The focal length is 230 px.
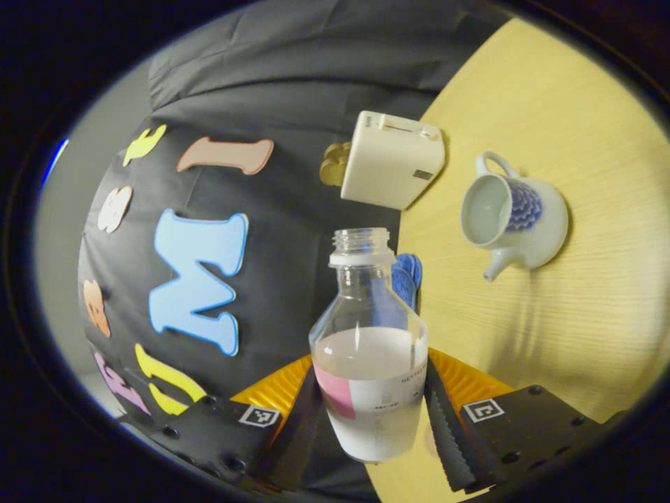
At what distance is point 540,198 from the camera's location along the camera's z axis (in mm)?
101

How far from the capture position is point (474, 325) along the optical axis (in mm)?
201

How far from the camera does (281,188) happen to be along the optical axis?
1.640 feet

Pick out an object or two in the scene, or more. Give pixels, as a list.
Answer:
- water bottle (369, 349)
- table (615, 293)

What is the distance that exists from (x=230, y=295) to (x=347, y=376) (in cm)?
44.9

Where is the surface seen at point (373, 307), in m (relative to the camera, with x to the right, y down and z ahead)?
(0.017, 0.029, 0.098)

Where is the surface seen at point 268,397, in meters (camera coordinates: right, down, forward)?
(-0.034, 0.076, 0.080)

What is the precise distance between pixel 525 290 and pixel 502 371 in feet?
0.29

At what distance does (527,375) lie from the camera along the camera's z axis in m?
0.10

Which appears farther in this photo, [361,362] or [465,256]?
[465,256]

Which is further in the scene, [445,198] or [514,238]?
[445,198]

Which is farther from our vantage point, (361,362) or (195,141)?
(195,141)

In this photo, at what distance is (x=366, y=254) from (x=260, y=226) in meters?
0.43

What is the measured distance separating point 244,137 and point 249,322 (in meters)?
0.56

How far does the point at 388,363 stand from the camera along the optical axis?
8.3 cm

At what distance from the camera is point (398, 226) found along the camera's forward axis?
0.52 meters

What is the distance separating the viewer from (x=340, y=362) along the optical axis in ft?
0.29

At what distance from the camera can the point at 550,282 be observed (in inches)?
4.45
